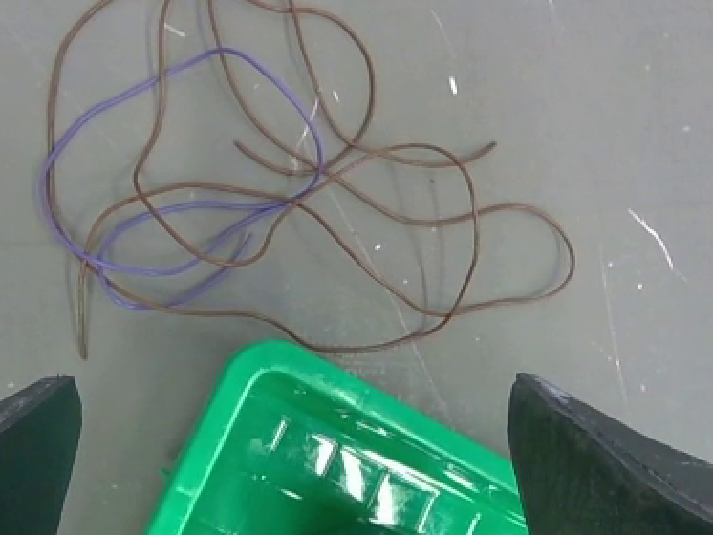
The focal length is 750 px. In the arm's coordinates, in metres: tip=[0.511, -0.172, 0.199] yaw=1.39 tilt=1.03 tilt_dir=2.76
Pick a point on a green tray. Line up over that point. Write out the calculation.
Green tray: at (301, 449)
Where the gripper would land: (166, 396)
Gap right in the picture ≈ 0.059 m
Gap up in the picture ≈ -0.024 m
Picture right, in the arm's axes = (cos(yaw), sin(yaw)) = (cos(1.39), sin(1.39)) = (0.180, 0.984)
Picture up, in the arm's axes = (-sin(yaw), cos(yaw)) = (-0.984, 0.180)
Move = gap right · picture right + gap up · picture up = 0.059 · (0.180, 0.984) + (-0.024) · (-0.984, 0.180) = (0.034, 0.054) m
Goal = tip + move = (0.511, -0.172) + (0.034, 0.054) = (0.545, -0.118) m
Length of the move = √(0.034² + 0.054²) = 0.064 m
Lined up before the move (within 0.02 m)? 0.064 ≥ 0.02, so no
